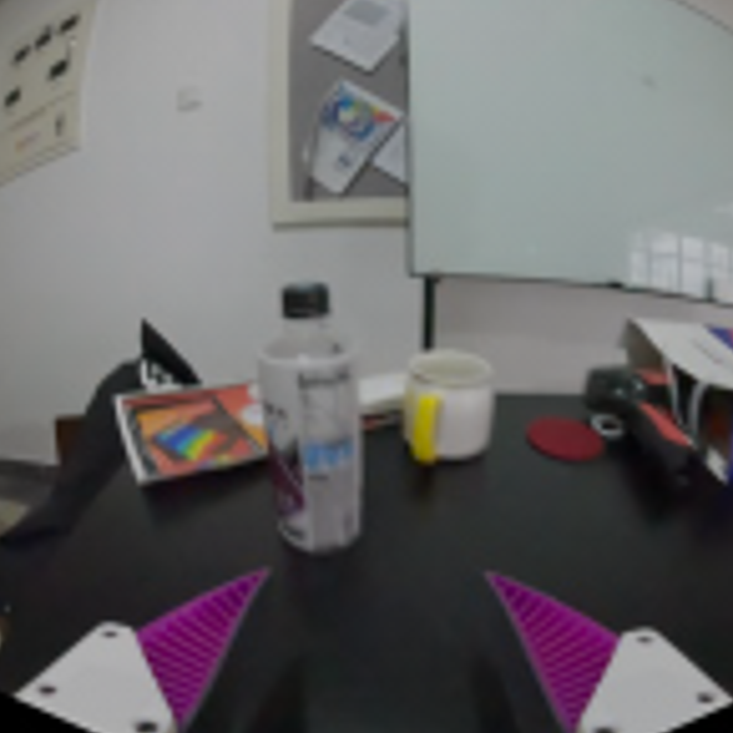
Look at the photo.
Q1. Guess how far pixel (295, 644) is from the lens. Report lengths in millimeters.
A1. 225 millimeters.

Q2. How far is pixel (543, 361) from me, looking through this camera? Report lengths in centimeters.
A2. 128.0 centimeters.

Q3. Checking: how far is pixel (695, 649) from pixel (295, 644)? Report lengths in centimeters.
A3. 26.7 centimeters.

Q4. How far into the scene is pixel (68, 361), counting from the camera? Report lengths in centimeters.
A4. 139.6 centimeters.

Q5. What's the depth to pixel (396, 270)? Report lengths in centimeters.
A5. 123.4 centimeters.

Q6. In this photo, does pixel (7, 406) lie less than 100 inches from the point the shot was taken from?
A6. Yes.

